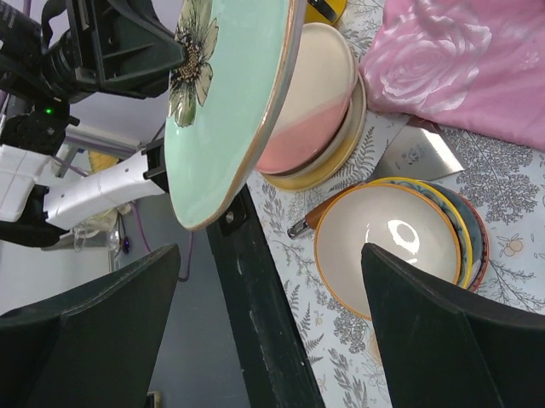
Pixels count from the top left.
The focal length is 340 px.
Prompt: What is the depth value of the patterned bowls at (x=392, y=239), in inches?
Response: About 10.7 inches

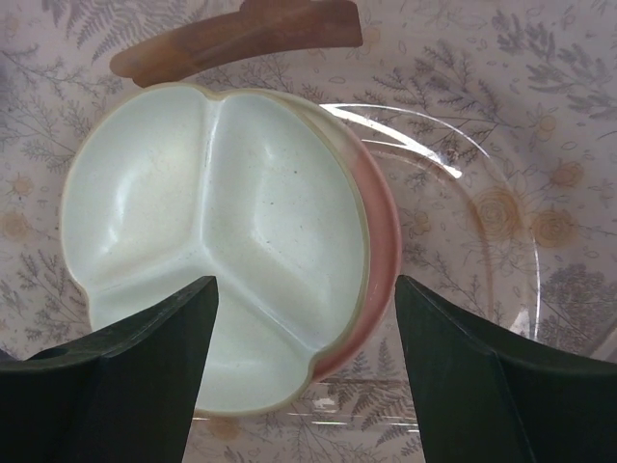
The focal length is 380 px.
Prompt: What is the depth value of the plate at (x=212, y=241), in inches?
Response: About 9.4 inches

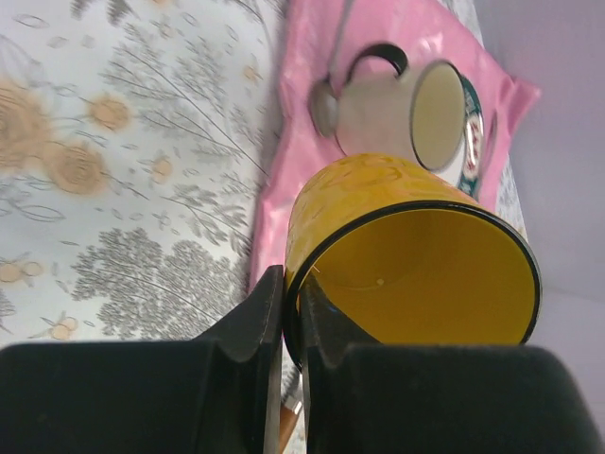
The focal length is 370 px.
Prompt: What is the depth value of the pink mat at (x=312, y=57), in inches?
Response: About 11.8 inches

